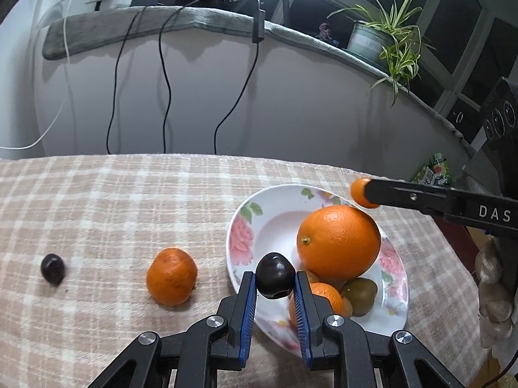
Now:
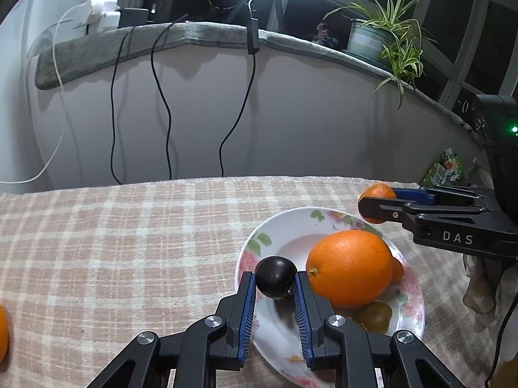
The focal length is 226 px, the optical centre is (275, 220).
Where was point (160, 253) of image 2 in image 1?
[152, 217]
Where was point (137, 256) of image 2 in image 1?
[128, 219]
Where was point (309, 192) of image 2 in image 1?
[300, 175]
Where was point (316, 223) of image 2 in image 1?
[306, 201]
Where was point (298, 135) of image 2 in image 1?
[292, 126]
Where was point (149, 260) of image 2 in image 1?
[141, 223]
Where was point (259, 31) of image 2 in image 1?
[265, 22]
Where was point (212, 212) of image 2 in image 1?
[206, 184]
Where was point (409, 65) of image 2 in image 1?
[406, 67]
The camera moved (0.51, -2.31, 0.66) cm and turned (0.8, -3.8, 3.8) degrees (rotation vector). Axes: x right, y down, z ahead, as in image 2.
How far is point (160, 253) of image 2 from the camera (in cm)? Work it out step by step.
Match in image 1: (152, 217)
Lens distortion: too large to triangulate
Estimated depth ~ 18.8 cm
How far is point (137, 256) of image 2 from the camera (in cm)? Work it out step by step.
Match in image 1: (128, 219)
Lens distortion: too large to triangulate
Estimated depth ~ 17.7 cm
